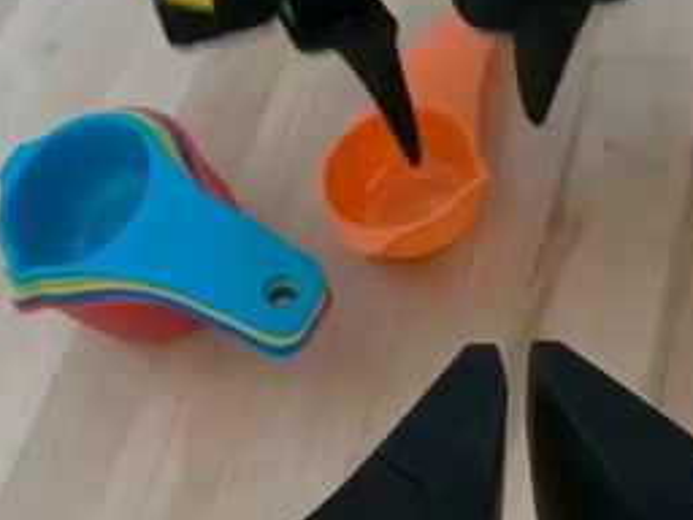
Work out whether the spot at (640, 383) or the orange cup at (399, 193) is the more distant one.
orange cup at (399, 193)
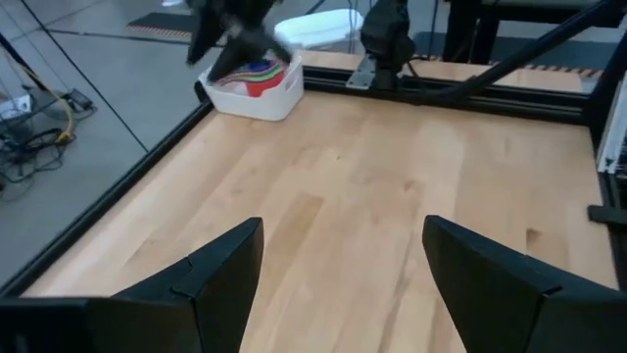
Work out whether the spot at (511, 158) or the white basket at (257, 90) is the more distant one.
white basket at (257, 90)
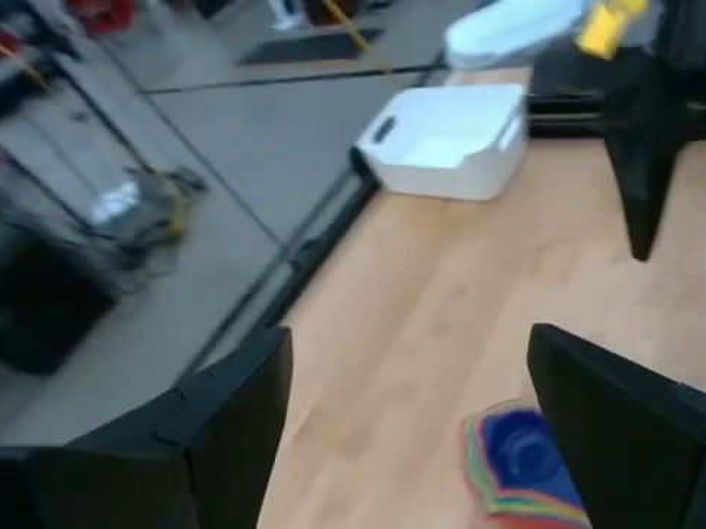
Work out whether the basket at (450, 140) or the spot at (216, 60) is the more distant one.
spot at (216, 60)
